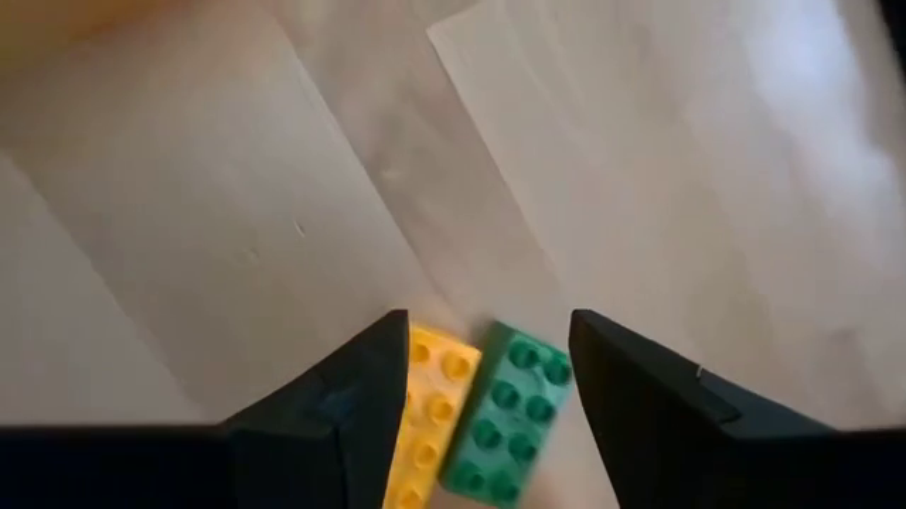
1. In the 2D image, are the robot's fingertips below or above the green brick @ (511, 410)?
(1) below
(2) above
2
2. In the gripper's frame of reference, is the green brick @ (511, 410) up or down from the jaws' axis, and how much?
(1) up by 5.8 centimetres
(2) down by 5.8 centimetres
2
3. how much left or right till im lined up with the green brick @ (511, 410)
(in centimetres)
Right by 1.2 centimetres.
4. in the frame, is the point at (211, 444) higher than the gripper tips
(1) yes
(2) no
2
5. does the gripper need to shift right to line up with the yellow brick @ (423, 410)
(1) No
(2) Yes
1
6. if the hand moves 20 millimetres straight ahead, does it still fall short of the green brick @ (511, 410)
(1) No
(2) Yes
2
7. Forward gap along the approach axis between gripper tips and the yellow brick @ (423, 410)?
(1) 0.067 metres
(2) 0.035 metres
2
